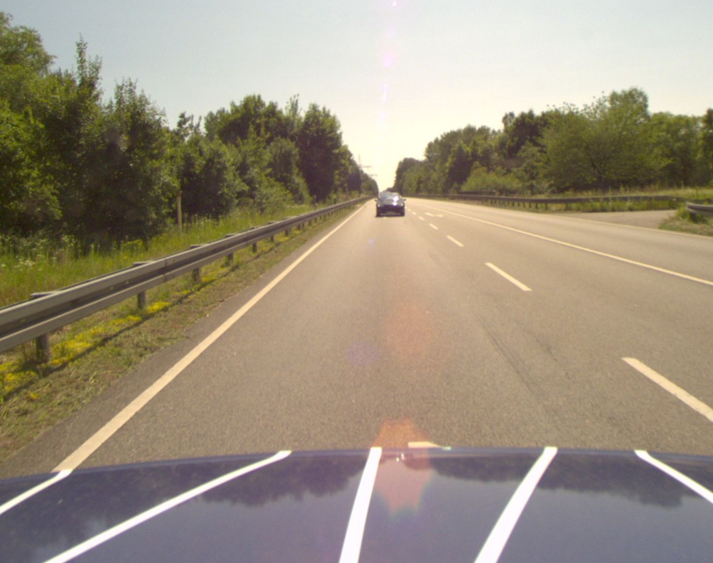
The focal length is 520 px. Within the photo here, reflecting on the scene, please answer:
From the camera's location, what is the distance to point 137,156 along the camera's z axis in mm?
16407

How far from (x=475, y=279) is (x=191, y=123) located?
33.8 meters

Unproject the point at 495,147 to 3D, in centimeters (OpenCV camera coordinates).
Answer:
(2066, -1975, 7381)

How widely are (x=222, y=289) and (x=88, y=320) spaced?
3830mm

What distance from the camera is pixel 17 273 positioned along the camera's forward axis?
9.42m

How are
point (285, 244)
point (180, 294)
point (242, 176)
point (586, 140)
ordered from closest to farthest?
point (180, 294)
point (285, 244)
point (242, 176)
point (586, 140)

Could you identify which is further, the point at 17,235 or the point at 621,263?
the point at 17,235

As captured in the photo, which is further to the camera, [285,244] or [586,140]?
[586,140]

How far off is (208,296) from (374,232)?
1141 cm

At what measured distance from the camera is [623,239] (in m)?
14.8

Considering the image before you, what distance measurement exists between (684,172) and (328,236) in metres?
56.3

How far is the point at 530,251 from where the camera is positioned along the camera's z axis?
13.1 metres

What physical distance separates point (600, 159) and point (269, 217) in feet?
96.7

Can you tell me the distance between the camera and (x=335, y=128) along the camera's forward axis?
191 ft

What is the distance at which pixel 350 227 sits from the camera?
22.7 meters

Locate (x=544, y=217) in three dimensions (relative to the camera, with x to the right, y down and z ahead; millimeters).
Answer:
(9623, -3301, 25846)

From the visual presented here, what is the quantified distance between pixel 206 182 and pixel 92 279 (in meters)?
11.3

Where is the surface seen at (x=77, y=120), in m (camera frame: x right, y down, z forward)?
(-8.46, -4.89, 15.41)

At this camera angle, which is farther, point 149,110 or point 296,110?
point 296,110

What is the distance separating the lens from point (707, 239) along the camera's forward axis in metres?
13.8

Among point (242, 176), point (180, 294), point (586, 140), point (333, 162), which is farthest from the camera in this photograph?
point (333, 162)

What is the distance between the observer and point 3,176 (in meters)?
17.9

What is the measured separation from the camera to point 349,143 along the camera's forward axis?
197ft
